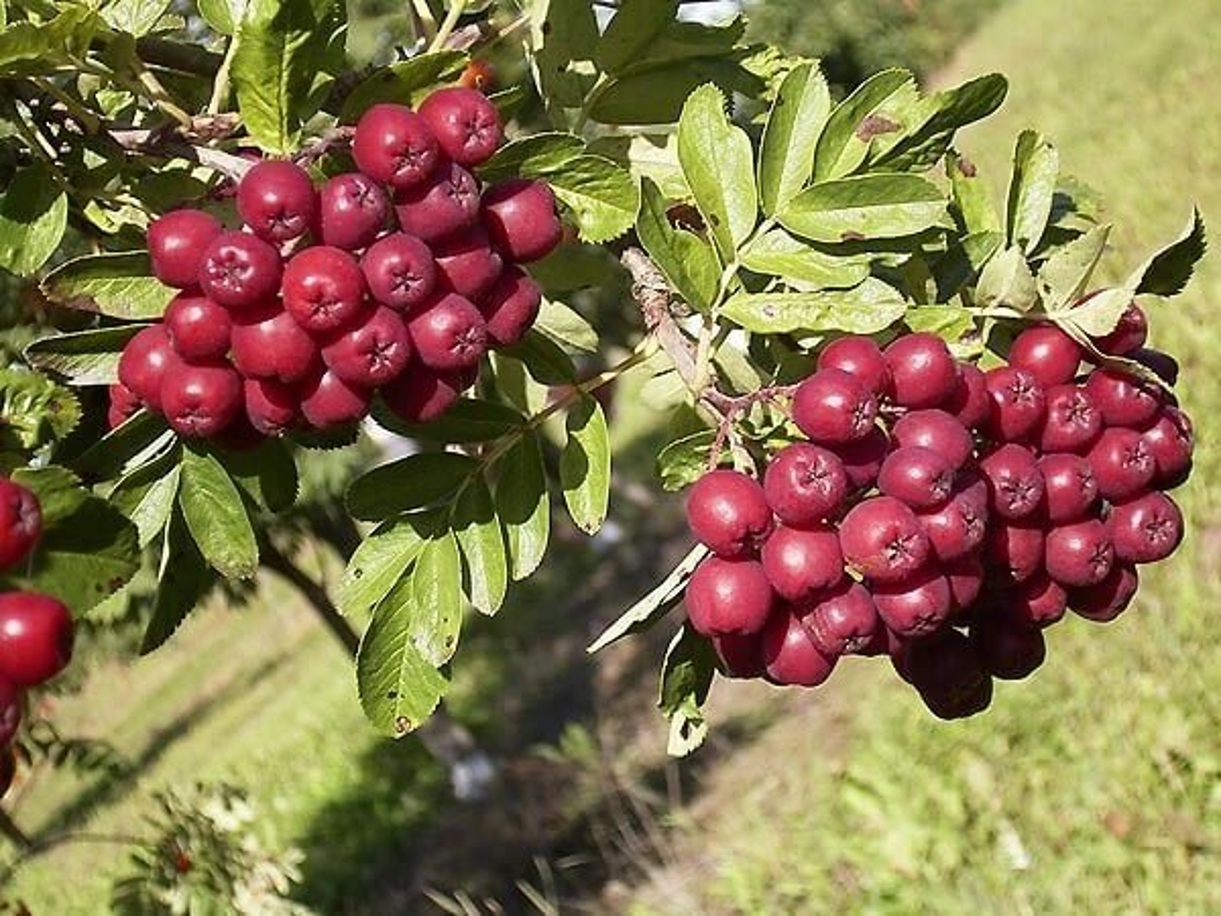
(1) How much distance separates the camera from the ripe red berry at (395,147)?
Solution: That's 33.8 centimeters.
(2) What's the z-distance of the green leaf at (819,310) from the camera?
Solution: It's about 36.8 centimeters away.
(3) How far back from the lens is the dense berry bunch at (943,513)?
Solution: Close to 34.8 centimeters.
(4) I'm checking: the surface at (823,316) further than 30 centimeters from the camera? Yes or no?
Solution: yes
(5) how far between the ripe red berry at (395,147) and the green leaf at (819,310)
Solution: Estimated: 7.7 centimeters.
(6) 19 centimeters — is the surface at (161,186) closer than that to the camera? Yes or no?
Solution: no
(7) Is the surface at (428,566) nearer to the camera than the surface at (239,279), or the other way round?
Solution: The closer one is the surface at (239,279).
